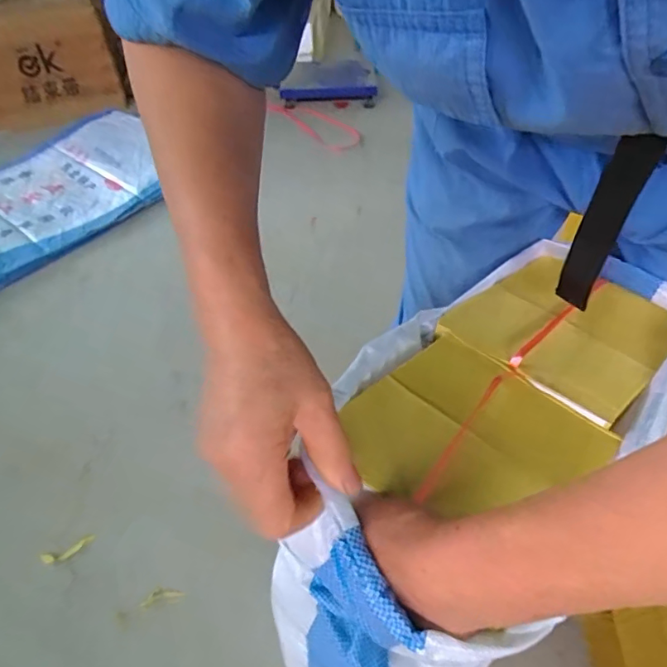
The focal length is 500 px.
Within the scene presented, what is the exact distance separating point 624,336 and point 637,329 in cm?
2.6

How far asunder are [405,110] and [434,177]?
1778 millimetres

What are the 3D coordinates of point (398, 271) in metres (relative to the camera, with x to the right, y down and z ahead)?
(0.286, -0.263, 2.225)

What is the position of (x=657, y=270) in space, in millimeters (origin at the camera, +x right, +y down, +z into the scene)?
(309, -59, 485)

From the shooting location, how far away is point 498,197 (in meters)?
0.490

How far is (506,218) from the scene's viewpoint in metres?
0.493

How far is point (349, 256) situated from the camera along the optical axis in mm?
2136

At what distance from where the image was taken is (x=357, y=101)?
2084 millimetres

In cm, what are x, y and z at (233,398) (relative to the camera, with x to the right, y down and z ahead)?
(-5.1, 3.4, 25.7)

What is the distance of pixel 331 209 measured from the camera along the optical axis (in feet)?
6.767

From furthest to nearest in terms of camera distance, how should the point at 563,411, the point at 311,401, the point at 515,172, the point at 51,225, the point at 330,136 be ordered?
the point at 330,136 > the point at 51,225 > the point at 515,172 > the point at 563,411 > the point at 311,401

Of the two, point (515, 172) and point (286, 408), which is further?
point (515, 172)

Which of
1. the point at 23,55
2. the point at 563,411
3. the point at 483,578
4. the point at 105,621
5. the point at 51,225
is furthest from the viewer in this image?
the point at 23,55

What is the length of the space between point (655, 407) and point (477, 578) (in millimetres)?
259

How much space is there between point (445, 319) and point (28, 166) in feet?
6.154

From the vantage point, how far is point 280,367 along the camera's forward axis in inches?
10.36

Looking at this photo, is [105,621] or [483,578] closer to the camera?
[483,578]

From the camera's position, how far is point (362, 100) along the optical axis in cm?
209.3

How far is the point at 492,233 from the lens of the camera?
50.0 centimetres

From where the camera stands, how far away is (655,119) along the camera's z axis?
0.223 metres

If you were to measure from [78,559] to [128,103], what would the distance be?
6.286 ft

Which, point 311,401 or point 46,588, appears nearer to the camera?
point 311,401

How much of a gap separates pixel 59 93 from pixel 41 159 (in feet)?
1.454
